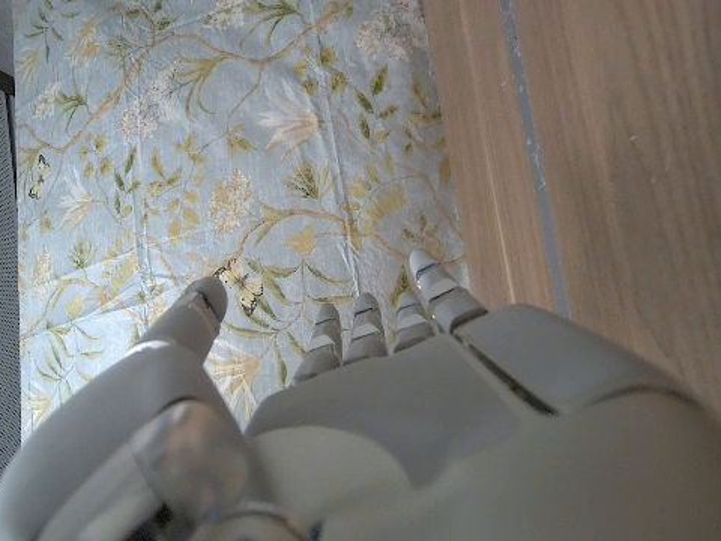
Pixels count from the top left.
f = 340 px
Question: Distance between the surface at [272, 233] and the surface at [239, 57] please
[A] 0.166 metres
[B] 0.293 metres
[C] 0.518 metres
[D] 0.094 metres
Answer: [B] 0.293 metres

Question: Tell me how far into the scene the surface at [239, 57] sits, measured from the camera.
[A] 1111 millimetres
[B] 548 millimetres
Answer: [B] 548 millimetres

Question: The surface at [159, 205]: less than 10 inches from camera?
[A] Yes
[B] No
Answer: [B] No

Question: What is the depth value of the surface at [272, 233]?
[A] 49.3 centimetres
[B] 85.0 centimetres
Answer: [A] 49.3 centimetres

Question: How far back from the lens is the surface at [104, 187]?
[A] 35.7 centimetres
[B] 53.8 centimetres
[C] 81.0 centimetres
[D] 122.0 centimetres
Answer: [B] 53.8 centimetres

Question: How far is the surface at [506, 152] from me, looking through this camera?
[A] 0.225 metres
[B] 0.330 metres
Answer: [B] 0.330 metres

